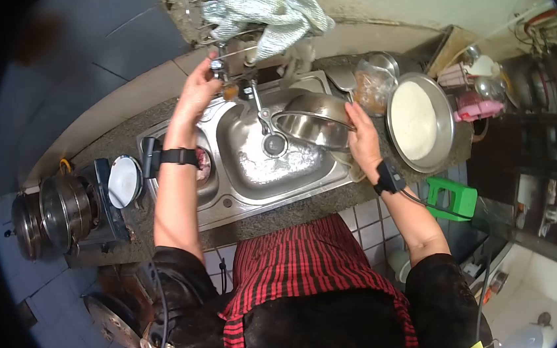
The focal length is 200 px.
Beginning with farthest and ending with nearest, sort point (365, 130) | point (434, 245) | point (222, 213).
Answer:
point (222, 213)
point (365, 130)
point (434, 245)

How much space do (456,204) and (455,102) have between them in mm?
832

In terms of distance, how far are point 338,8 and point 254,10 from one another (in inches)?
12.49

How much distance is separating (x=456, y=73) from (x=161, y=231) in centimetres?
102.8

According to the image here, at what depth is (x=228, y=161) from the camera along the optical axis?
0.815 m

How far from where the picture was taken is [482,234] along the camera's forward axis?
1.542 meters

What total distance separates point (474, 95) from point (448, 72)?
258mm

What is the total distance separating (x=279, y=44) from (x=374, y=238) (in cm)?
172.1

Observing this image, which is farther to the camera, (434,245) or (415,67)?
(415,67)

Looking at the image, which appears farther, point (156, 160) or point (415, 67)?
point (415, 67)

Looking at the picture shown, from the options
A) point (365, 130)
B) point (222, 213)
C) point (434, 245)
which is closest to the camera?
point (434, 245)

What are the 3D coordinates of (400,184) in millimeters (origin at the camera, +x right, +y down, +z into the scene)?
(235, 20, 341)

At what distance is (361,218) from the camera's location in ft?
4.907

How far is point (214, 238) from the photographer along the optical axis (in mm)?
708

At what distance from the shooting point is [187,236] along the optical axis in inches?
11.84

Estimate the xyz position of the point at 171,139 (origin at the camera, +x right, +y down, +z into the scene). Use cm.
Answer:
(-17.5, -5.5, 29.5)

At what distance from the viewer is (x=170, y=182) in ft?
0.965

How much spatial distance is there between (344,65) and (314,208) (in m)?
0.560

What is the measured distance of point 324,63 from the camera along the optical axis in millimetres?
664

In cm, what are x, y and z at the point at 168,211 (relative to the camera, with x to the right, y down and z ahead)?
(-18.0, 6.0, 29.2)

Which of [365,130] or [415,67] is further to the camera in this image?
[415,67]

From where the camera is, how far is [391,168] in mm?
350

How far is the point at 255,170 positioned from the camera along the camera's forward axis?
87.9cm
